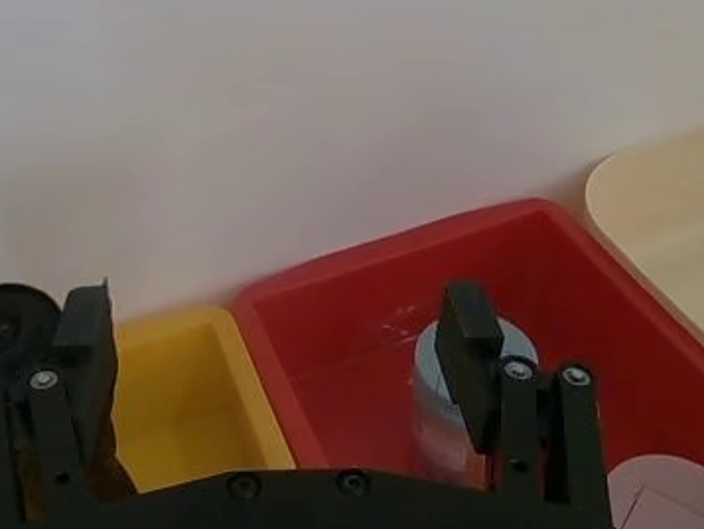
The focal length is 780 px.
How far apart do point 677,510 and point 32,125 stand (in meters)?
0.274

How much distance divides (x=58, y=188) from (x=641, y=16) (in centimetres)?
28.6

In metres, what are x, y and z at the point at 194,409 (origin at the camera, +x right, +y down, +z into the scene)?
(-0.083, 0.076, 0.403)

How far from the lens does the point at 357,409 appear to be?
1.356 ft

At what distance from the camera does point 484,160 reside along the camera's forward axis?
1.332 feet

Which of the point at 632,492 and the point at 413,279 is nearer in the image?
the point at 632,492

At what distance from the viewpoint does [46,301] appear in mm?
248

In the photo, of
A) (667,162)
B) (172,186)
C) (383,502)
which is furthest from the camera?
(667,162)

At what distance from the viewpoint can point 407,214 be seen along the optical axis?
0.408m

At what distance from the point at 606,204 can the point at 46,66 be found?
11.74 inches

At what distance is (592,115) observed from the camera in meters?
0.416

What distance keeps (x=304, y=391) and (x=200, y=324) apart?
82 mm

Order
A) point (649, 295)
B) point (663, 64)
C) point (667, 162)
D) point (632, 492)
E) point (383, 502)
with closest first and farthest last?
1. point (383, 502)
2. point (632, 492)
3. point (649, 295)
4. point (663, 64)
5. point (667, 162)

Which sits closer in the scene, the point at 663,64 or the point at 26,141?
the point at 26,141

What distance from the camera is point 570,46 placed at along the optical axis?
38.0cm

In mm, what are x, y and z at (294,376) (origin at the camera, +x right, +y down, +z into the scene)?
(-32, 60, 426)

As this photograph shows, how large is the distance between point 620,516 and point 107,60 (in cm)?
24.8

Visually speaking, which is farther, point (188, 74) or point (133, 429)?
point (133, 429)

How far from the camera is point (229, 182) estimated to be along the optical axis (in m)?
0.349

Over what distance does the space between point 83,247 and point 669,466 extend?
25.1 cm

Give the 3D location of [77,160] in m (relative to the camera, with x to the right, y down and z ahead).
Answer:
(-0.114, -0.043, 0.311)

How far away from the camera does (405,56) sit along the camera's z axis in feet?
1.132

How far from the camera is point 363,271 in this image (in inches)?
15.61
